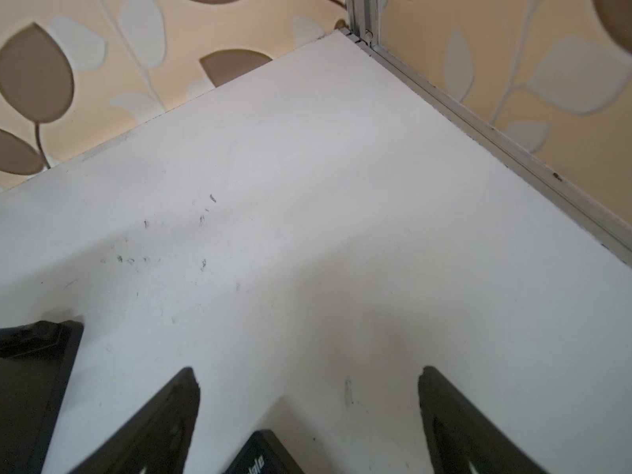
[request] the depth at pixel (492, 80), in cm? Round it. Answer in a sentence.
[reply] The distance from the camera to pixel (492, 80) is 26 centimetres.
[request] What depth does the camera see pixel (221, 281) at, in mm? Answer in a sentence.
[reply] From where the picture was taken, pixel (221, 281) is about 205 millimetres away.
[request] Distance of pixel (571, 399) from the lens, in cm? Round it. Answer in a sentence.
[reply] Pixel (571, 399) appears at a camera distance of 13 centimetres.
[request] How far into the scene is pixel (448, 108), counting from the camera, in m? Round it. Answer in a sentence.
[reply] The camera sees pixel (448, 108) at a depth of 0.32 metres.
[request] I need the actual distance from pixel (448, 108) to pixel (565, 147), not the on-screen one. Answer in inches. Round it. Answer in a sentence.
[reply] Pixel (565, 147) lies at a distance from pixel (448, 108) of about 5 inches.
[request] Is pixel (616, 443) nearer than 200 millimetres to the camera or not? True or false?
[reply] true
